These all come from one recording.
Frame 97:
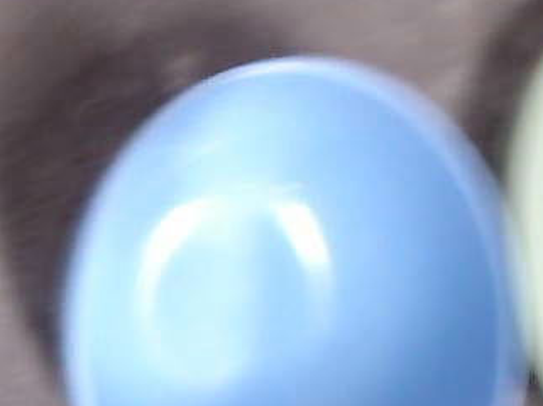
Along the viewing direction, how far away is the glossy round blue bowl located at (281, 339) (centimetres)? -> 24.3
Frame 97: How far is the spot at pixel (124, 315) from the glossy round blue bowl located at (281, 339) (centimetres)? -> 5.6
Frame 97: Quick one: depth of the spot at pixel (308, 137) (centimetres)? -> 22.9
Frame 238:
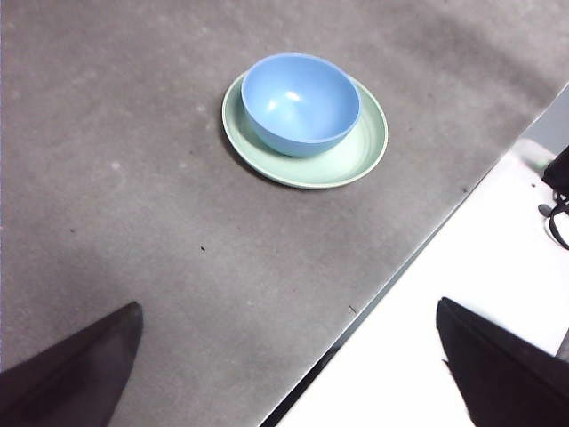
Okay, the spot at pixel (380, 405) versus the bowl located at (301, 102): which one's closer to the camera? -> spot at pixel (380, 405)
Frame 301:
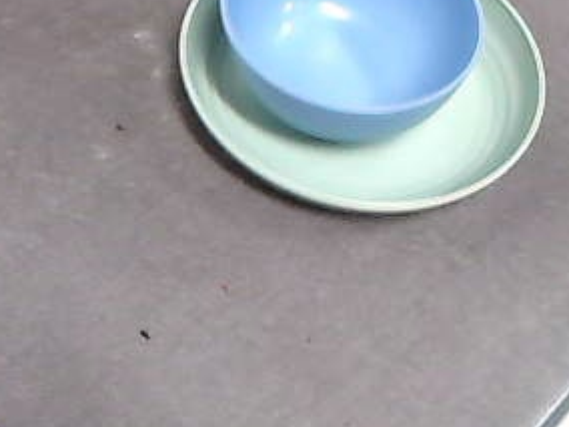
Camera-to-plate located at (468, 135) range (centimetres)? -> 49.8
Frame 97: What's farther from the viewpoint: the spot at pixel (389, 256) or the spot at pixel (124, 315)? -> spot at pixel (389, 256)
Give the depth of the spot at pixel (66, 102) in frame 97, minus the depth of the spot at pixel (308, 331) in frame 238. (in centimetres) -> -15.4
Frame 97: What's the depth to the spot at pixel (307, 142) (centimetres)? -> 23.0
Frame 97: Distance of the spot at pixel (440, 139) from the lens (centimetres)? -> 22.9
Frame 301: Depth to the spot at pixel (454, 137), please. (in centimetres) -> 49.6
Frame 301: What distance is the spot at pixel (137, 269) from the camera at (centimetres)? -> 43.0
